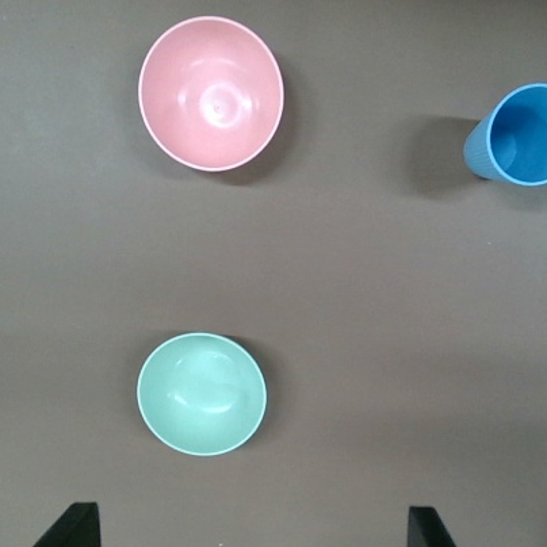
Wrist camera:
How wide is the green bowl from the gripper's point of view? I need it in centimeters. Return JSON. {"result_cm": 13.8}
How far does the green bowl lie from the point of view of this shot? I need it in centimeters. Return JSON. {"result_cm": 59.2}
